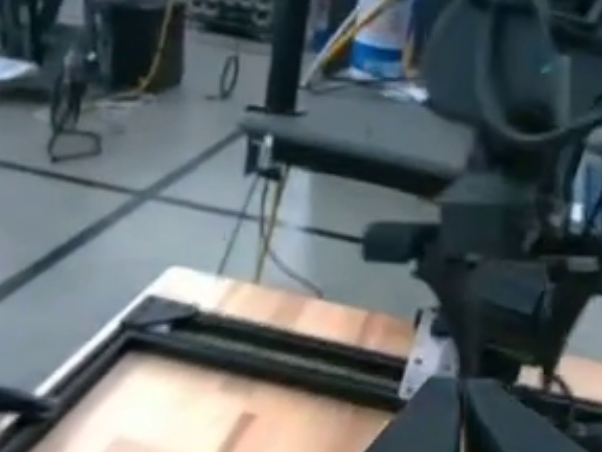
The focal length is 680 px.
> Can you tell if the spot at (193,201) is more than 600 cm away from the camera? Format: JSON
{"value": false}
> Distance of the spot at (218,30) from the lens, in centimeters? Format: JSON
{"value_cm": 583.8}
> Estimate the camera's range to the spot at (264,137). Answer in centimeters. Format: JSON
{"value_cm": 101.2}
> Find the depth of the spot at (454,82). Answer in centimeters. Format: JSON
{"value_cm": 34.0}
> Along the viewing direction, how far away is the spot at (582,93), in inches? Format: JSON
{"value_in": 14.3}
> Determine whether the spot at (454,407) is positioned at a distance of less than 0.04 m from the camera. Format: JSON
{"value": false}
